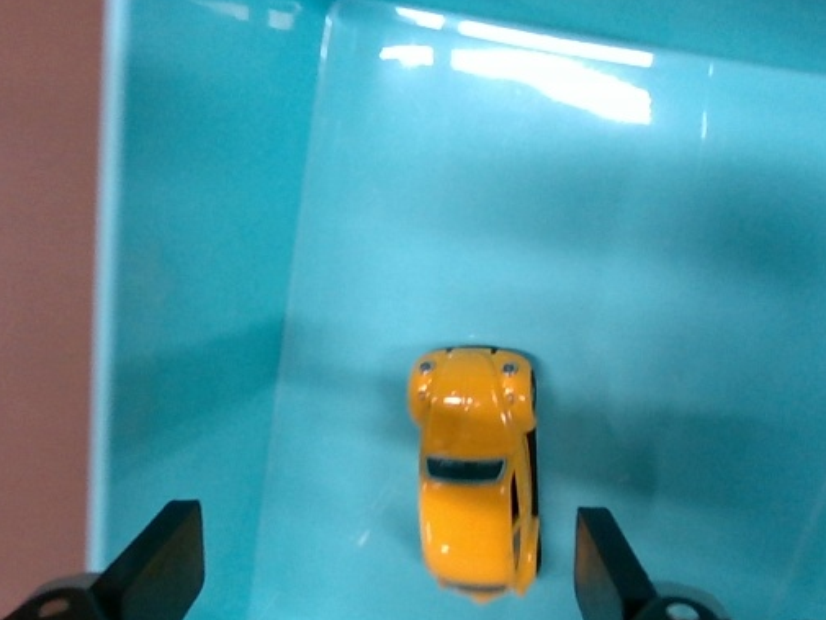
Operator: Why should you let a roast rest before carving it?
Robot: Resting helps the meat hold on to its juices, so less runs out when you slice it.
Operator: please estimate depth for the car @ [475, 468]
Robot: 22.7 centimetres
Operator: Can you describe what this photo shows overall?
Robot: A small yellow-orange toy car sits inside a glossy light blue container, seen from above. Two black gripper fingers reach in from the bottom of the view, one on each side of the car. A brownish surface is visible outside the container on the left, and bright light reflects off the container near the top.
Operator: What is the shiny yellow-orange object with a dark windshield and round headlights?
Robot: A toy car
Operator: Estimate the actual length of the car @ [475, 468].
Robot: 9.6 centimetres
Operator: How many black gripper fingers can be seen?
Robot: Two
